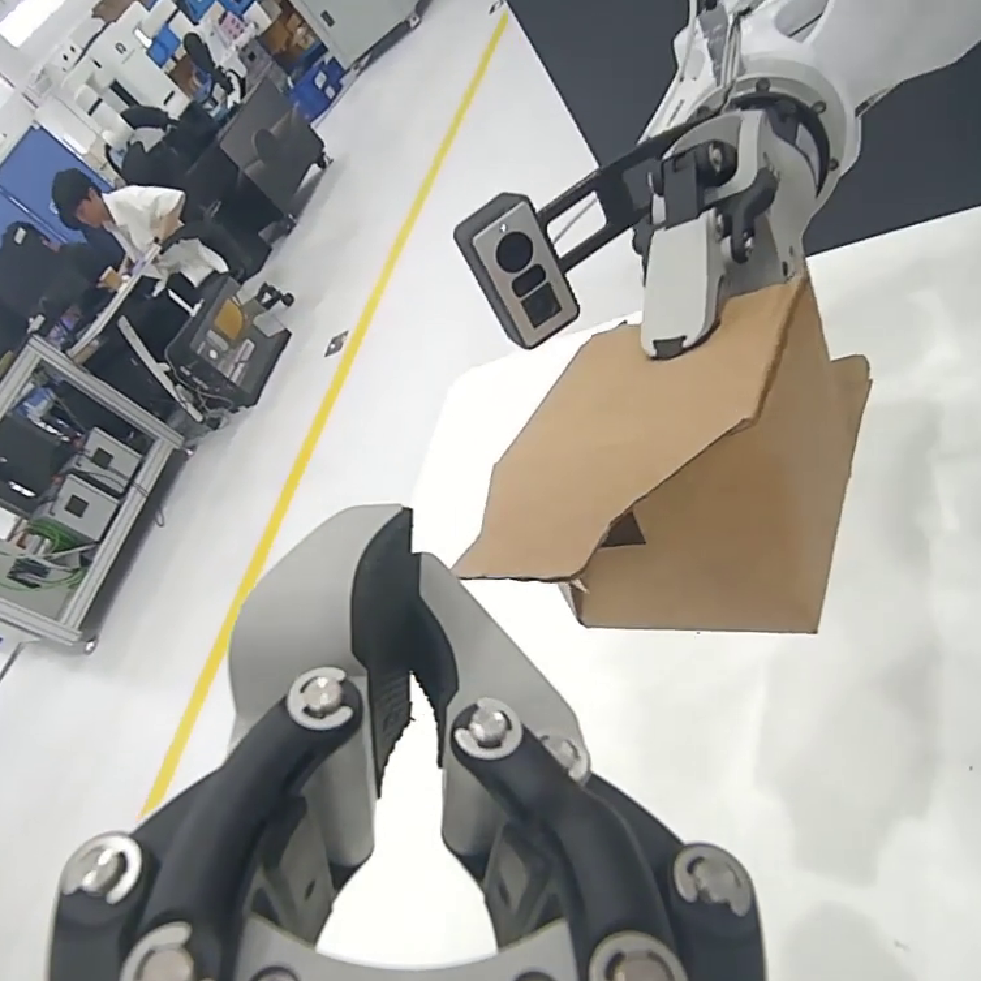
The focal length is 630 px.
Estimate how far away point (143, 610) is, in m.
2.752
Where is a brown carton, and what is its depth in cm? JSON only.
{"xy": [717, 435], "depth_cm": 15.2}
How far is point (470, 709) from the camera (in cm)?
8.9
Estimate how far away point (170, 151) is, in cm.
354.1
